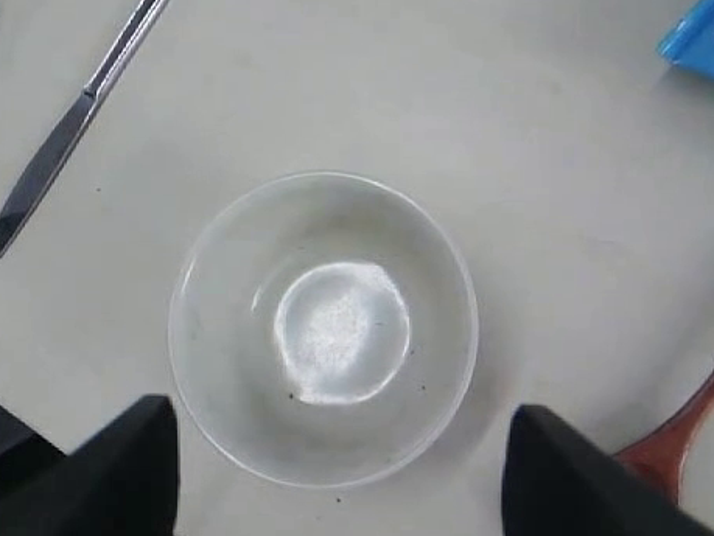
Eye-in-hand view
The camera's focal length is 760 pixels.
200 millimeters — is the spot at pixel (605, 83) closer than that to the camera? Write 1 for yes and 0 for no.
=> 0
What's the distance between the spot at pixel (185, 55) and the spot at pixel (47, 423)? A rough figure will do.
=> It's about 200 millimeters.
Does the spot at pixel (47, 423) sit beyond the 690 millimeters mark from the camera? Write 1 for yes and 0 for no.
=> 0
